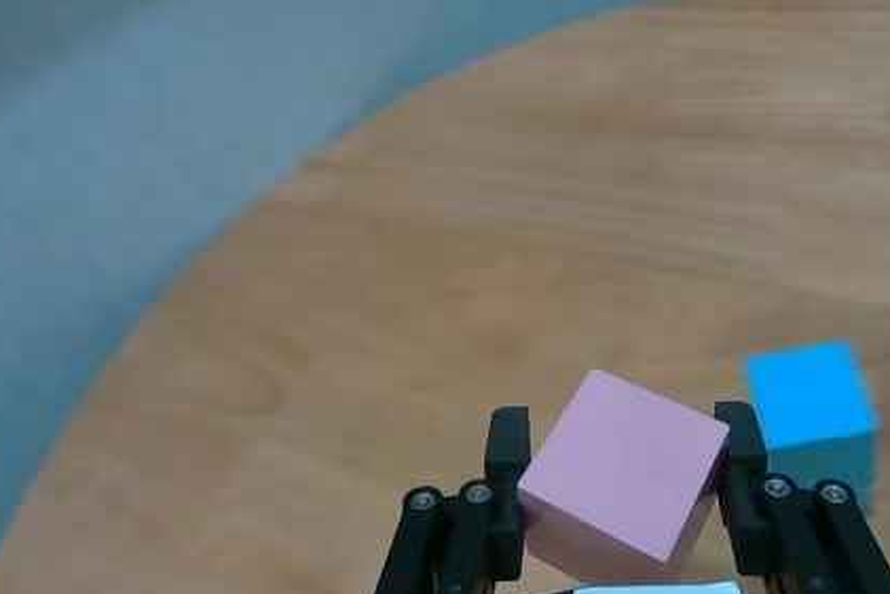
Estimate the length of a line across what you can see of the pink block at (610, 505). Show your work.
Real size ~ 3.9 cm
Edges: (574, 578), (664, 398)
Size in the image = sqrt((664 - 574)**2 + (578 - 398)**2) = 201 px
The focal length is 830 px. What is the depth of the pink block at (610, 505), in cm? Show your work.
Depth = focal length * real size / size in the image = 830 * 3.9 / 201 = 16.1 cm
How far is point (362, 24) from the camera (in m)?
0.48
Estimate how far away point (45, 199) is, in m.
0.38
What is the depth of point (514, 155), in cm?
43.4
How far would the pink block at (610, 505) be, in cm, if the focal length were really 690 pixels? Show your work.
Depth = focal length * real size / size in the image = 690 * 3.9 / 201 = 13.4 cm
